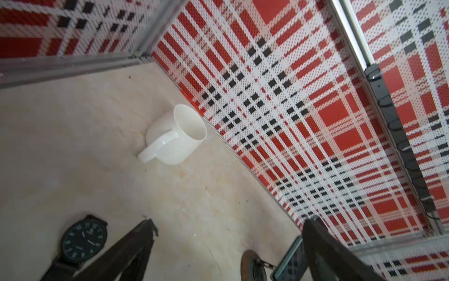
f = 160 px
In a depth visualization where nearer surfaces are drawn brighter, which would appear brighter, the white mug seen at (176,134) or the black wristwatch seen at (83,240)? the black wristwatch
Using top-left origin pixel coordinates, which of the white mug seen at (176,134) or the black wristwatch seen at (83,240) has the maximum vertical coordinate? the black wristwatch
Viewed in portrait after an anticlockwise quarter-turn, does the black wristwatch seen at (83,240) lie toward the bottom or top? bottom
Suppose a depth sensor's output is colored so far things are bright and near things are dark. Which of the white mug seen at (176,134) or the black wristwatch seen at (83,240) shows up darker? the black wristwatch
